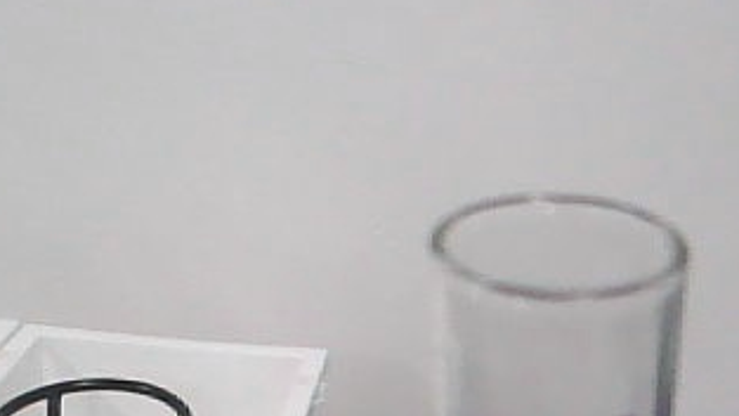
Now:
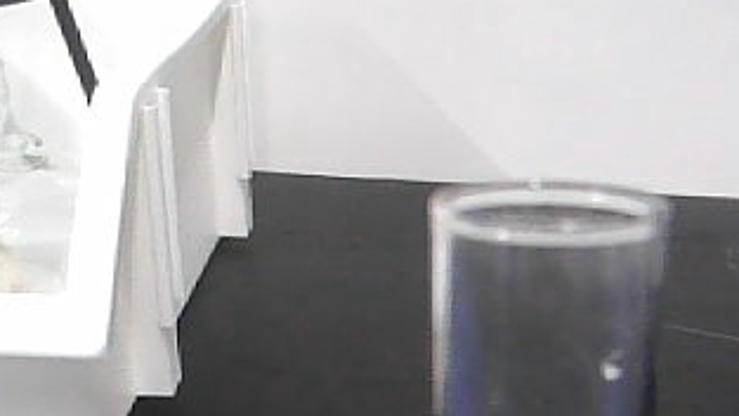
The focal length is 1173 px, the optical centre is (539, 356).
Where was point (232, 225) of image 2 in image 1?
out of view
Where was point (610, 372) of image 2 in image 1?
moved
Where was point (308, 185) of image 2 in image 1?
out of view
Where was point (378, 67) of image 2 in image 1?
[423, 394]
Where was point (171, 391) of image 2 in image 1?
out of view
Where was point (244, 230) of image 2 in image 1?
out of view
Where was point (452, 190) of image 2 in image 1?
out of view
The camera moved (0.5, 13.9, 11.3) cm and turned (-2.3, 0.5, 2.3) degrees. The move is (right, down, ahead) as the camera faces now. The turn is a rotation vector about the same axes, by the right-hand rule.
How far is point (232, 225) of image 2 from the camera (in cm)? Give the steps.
Same point in image 1: out of view, so can't triangulate
Depth: about 51.1 cm
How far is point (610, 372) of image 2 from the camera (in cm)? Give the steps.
Same point in image 1: it moved, so can't triangulate
Depth: about 9.6 cm
